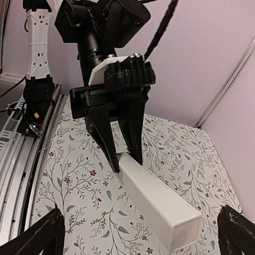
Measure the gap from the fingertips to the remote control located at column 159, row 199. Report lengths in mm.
35 mm from the fingertips.
